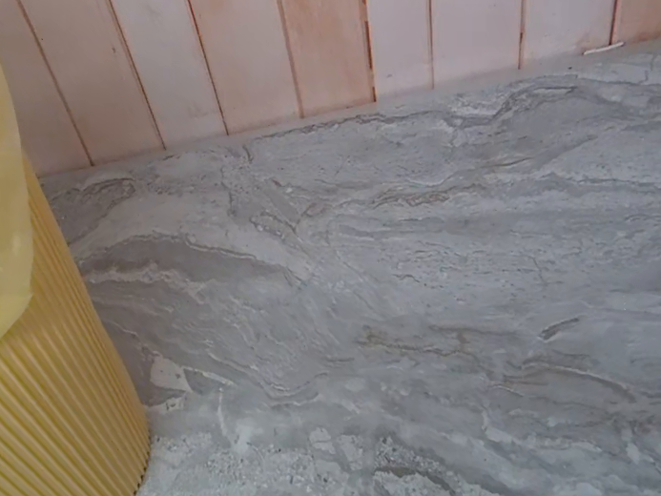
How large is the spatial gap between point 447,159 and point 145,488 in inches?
12.29

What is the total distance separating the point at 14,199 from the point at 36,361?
3.01 inches

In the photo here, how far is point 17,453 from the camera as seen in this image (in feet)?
0.90

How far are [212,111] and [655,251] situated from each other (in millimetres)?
356

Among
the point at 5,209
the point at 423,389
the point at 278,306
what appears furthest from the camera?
the point at 278,306

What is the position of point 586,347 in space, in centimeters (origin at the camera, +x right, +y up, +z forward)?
(13.5, -5.1, 40.7)

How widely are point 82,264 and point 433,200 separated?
11.07 inches

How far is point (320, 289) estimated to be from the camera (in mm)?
457

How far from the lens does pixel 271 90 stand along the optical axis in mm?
583

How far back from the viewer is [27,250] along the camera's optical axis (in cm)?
21.7

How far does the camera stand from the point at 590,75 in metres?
0.55

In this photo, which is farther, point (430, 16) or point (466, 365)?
point (430, 16)

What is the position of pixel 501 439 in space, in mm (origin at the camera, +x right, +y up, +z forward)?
(84, -94, 379)

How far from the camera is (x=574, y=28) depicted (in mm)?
576

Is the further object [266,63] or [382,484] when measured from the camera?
[266,63]

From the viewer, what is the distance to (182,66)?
0.55m

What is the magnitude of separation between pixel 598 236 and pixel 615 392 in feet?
0.34

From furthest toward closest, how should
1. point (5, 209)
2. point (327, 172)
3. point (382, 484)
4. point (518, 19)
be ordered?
point (518, 19)
point (327, 172)
point (382, 484)
point (5, 209)

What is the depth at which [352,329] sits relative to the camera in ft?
1.42

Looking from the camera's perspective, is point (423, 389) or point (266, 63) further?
point (266, 63)

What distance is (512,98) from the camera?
0.55 meters

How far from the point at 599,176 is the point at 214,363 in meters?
0.29

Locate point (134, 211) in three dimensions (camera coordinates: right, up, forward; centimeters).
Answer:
(-17.4, 3.0, 53.6)
